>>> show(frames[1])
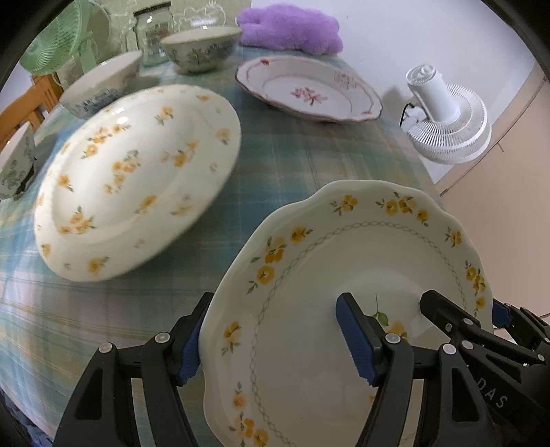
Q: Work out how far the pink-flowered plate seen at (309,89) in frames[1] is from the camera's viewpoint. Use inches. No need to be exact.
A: Around 9 inches.
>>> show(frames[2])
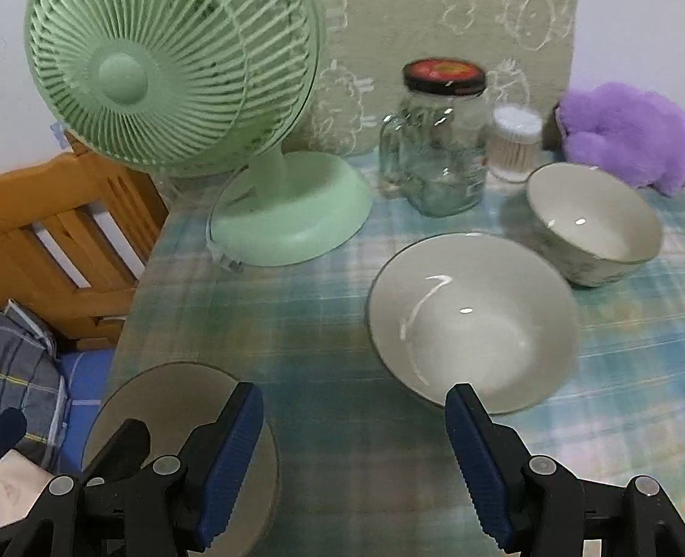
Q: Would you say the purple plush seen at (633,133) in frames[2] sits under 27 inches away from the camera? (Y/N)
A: Y.
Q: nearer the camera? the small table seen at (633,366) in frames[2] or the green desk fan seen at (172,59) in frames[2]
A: The green desk fan, I think.
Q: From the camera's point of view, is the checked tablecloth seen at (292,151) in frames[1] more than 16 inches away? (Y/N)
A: N.
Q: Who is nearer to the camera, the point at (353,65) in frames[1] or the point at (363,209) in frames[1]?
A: The point at (363,209) in frames[1] is closest.
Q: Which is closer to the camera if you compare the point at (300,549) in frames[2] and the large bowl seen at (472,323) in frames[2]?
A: The point at (300,549) in frames[2] is nearer the lens.
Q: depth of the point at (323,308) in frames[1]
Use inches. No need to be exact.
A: Approximately 5 inches.
